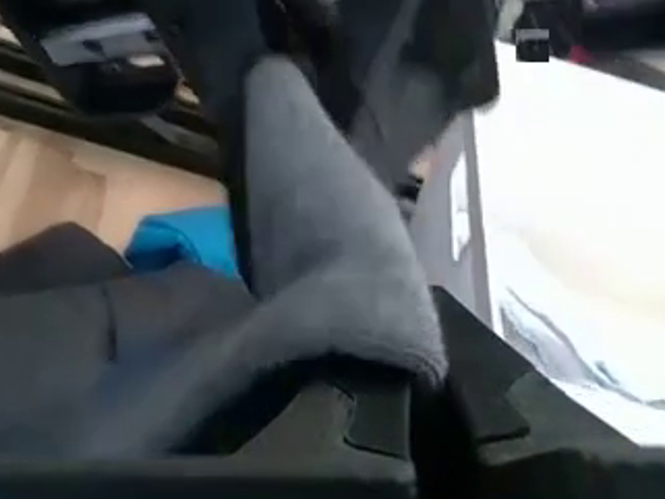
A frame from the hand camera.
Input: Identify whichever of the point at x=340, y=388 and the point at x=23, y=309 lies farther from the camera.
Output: The point at x=23, y=309
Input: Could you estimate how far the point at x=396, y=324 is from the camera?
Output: 84 mm
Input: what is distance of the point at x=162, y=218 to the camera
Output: 457 mm
